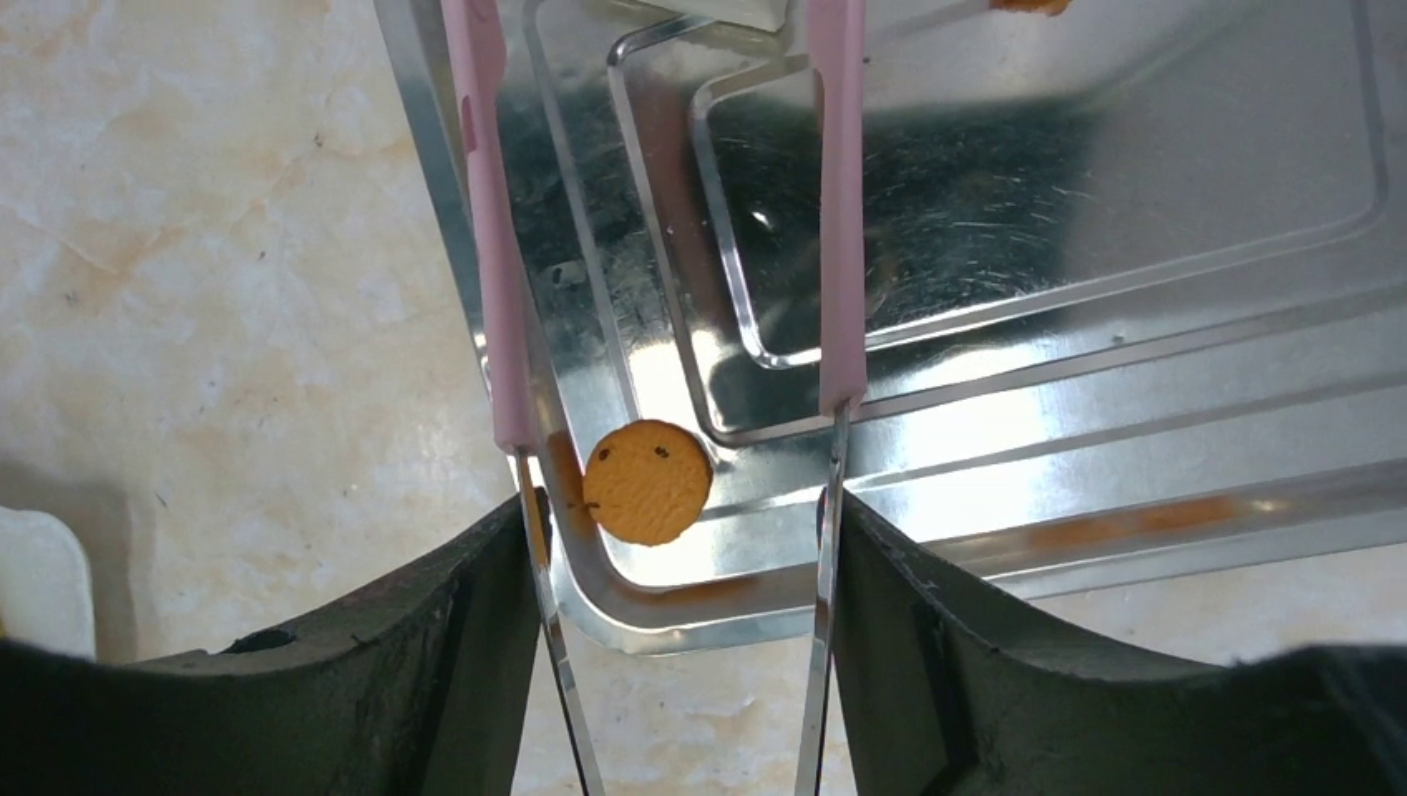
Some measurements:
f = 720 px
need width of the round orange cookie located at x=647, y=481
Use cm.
My estimate is 4.5 centimetres.
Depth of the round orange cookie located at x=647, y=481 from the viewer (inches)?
The camera is 9.3 inches from the round orange cookie located at x=647, y=481.
